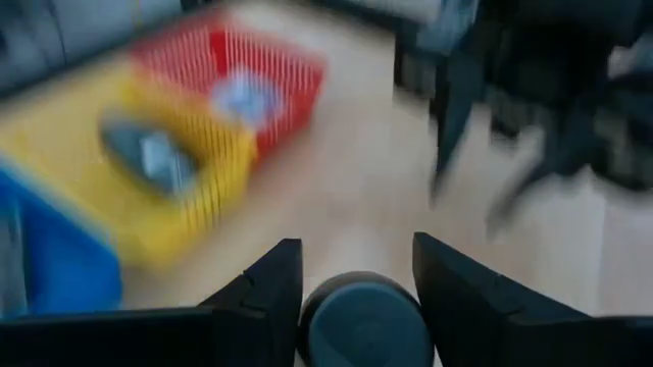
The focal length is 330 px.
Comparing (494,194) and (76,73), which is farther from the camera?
(76,73)

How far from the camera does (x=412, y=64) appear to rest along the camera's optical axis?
0.226m

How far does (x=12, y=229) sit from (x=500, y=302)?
294 mm

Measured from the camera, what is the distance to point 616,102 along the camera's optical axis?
6.97 inches

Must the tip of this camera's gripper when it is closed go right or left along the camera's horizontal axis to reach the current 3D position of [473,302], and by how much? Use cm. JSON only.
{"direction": "right", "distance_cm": 2.0}

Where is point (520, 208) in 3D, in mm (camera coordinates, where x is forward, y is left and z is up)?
(284, -166, -19)

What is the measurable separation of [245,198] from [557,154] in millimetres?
217

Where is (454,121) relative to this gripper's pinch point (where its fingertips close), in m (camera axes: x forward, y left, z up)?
(0.089, -0.065, 0.058)

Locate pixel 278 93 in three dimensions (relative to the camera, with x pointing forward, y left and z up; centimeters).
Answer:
(33.5, 5.2, 9.5)

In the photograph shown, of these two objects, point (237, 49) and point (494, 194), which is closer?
point (494, 194)

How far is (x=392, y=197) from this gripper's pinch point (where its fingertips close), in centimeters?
18.0

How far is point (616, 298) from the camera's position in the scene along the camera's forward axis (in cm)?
24.0

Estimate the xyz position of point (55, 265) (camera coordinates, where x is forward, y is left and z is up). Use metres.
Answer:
(0.223, 0.187, -0.054)

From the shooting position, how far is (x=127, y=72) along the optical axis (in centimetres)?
27.8

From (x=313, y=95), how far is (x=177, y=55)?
146 millimetres

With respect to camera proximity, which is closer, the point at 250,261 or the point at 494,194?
the point at 250,261

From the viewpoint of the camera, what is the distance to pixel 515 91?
201mm

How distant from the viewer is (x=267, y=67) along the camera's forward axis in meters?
0.346

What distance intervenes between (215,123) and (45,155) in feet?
0.445

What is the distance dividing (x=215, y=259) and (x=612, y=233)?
1.063 feet

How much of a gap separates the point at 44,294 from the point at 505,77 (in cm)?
32.2

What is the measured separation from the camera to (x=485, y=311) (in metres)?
0.064

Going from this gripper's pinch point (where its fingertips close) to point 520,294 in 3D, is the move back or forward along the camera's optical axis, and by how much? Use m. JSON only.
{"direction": "back", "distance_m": 0.045}

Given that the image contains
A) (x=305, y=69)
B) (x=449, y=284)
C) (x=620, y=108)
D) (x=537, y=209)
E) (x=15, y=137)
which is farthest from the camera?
(x=305, y=69)

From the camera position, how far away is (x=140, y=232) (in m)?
0.184

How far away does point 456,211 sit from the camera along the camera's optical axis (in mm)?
279

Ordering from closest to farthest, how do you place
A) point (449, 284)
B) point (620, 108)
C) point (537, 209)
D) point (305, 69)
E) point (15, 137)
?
point (449, 284)
point (620, 108)
point (15, 137)
point (537, 209)
point (305, 69)
